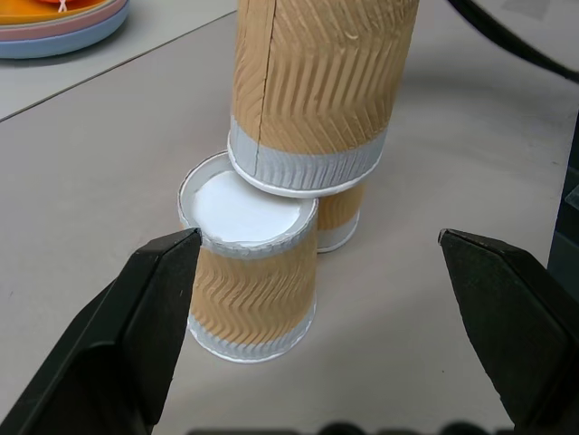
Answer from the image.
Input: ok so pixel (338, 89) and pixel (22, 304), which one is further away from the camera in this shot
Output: pixel (22, 304)
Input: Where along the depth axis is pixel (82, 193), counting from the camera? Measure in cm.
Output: 24.6
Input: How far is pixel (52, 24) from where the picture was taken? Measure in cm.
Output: 32.5
